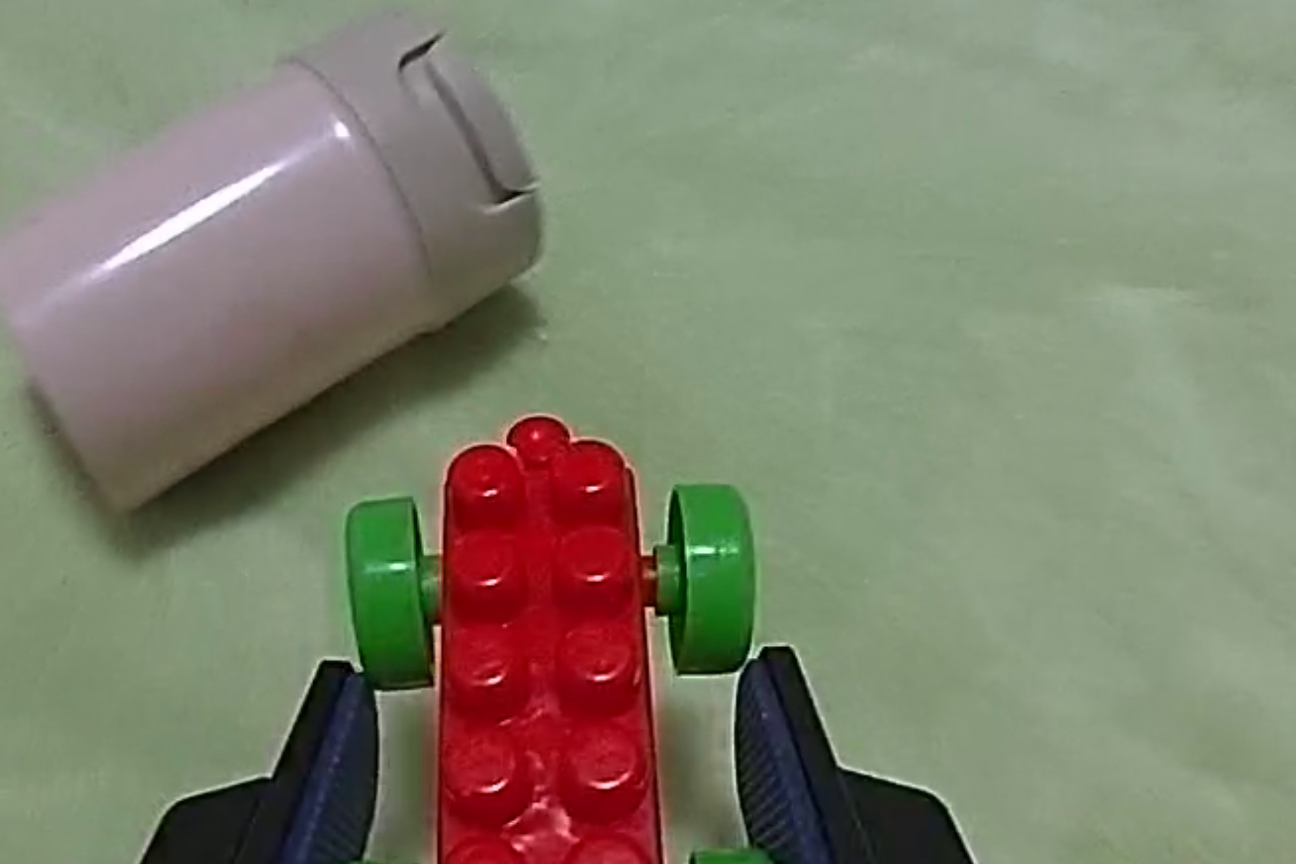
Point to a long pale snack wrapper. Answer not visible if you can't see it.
not visible
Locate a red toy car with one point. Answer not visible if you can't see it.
551,781
